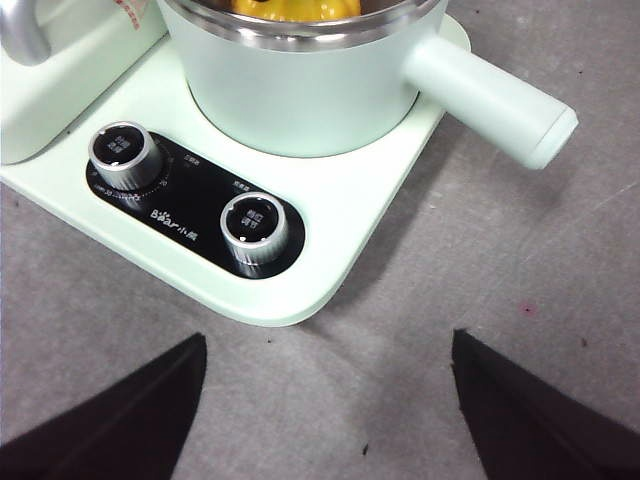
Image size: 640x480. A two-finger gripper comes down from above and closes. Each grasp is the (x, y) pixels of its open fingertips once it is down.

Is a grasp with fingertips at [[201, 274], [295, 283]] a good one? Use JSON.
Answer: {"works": false, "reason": "slips"}

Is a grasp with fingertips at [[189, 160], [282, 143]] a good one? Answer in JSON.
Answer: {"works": false, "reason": "misses"}

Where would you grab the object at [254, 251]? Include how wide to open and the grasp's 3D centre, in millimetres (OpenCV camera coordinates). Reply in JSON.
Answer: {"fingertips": [[205, 246], [306, 222]], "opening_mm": 55, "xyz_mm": [-38, -2, 240]}

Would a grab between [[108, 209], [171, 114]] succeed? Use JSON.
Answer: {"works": false, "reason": "blocked"}

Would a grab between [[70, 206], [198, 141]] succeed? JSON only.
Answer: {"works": false, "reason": "blocked"}

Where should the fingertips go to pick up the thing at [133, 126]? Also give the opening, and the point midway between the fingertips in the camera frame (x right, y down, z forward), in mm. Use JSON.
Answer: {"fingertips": [[83, 187], [176, 141]], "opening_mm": 56, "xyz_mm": [-111, -43, 257]}

